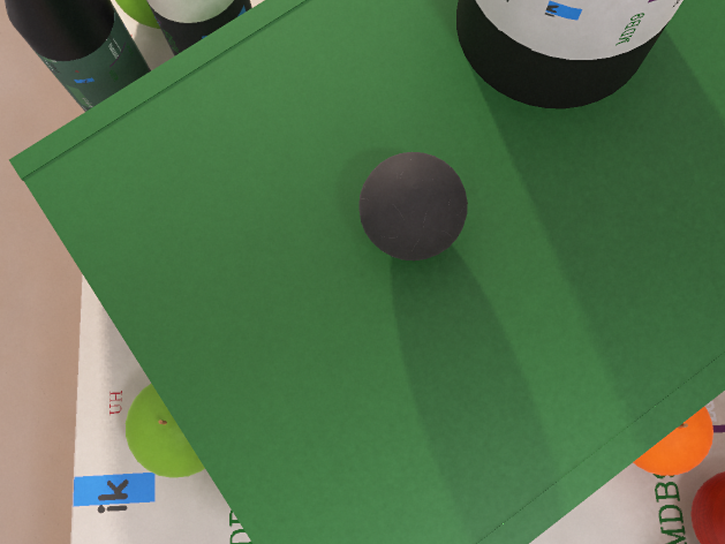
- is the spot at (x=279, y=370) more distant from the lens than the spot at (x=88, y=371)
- no
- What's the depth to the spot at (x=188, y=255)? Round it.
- 31 cm, roughly.
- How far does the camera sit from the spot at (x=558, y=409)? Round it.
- Maybe 29 cm.
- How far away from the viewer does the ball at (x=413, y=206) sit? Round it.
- The depth is 27 cm.
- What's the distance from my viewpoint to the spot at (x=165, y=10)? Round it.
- Somewhere near 46 cm.
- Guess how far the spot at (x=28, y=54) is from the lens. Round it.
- The spot at (x=28, y=54) sits about 93 cm away.
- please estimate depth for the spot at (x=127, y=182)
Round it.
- It's about 32 cm away.
